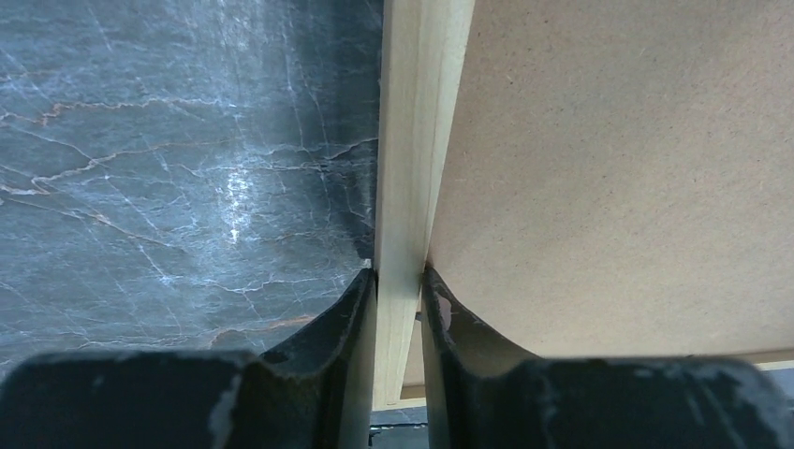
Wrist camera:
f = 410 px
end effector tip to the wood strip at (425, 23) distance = 0.09 meters
